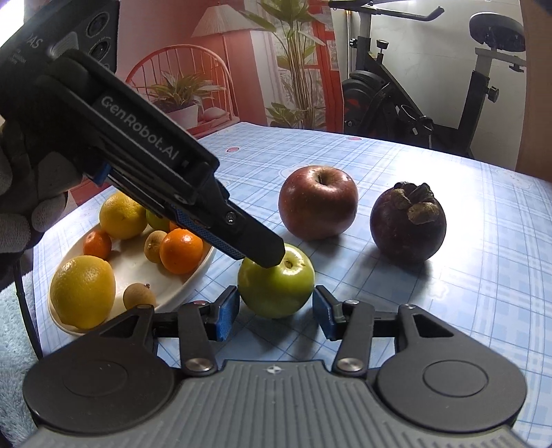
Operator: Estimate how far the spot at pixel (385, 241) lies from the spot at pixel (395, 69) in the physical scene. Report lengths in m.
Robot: 1.332
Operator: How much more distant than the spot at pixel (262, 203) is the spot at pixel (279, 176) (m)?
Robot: 0.046
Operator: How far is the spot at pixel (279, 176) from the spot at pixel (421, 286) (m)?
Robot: 0.224
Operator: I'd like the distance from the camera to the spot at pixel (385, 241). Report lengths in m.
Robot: 0.164
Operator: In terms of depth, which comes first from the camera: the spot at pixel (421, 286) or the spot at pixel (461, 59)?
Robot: spot at pixel (421, 286)
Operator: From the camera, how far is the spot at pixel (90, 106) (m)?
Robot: 0.061
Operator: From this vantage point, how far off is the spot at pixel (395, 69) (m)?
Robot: 1.037
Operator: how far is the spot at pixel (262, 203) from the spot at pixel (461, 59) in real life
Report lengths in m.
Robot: 1.183
